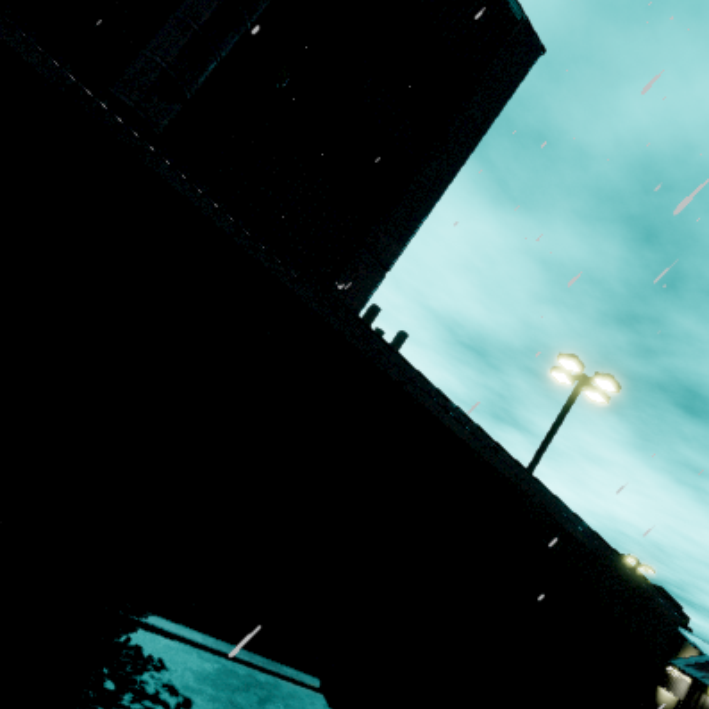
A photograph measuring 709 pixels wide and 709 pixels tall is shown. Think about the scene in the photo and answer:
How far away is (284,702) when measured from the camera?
7300mm

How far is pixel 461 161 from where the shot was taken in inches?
576

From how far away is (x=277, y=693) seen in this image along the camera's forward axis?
7.45m

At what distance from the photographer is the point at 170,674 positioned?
20.7 feet

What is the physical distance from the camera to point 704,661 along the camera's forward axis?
1608 inches

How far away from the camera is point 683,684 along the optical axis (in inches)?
1631
